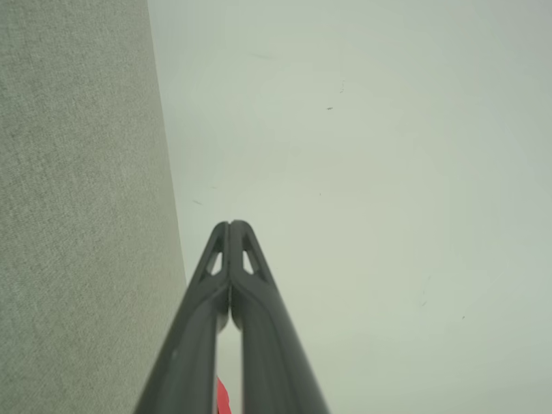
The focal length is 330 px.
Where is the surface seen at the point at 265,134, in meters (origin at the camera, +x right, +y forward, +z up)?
(-0.018, 0.516, 0.112)

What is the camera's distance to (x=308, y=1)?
1.504 ft

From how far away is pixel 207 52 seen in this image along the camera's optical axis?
0.47m

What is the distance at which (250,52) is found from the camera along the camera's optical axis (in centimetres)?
47.0

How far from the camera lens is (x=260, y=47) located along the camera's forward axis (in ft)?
1.54

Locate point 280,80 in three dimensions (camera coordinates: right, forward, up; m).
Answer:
(0.004, 0.487, 0.182)

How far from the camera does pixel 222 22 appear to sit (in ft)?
1.49

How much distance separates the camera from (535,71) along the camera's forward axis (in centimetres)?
50.5

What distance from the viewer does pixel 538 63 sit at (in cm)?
50.2

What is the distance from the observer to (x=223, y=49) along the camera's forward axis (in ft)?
1.53

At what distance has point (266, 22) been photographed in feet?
1.50
